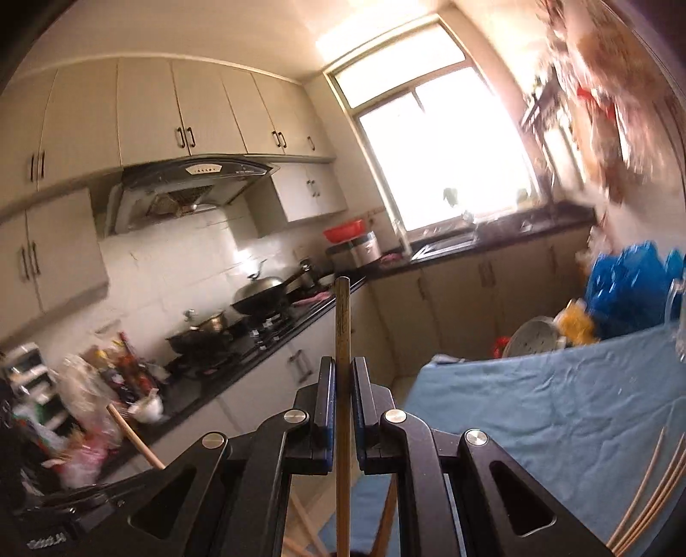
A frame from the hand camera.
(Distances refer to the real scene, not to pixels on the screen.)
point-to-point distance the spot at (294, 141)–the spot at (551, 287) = 182cm
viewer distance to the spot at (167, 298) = 114cm
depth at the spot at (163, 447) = 56cm
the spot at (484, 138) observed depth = 140cm
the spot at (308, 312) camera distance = 124cm
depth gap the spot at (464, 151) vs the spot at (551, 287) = 50cm
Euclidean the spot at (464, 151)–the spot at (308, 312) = 156cm
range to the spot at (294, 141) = 158cm
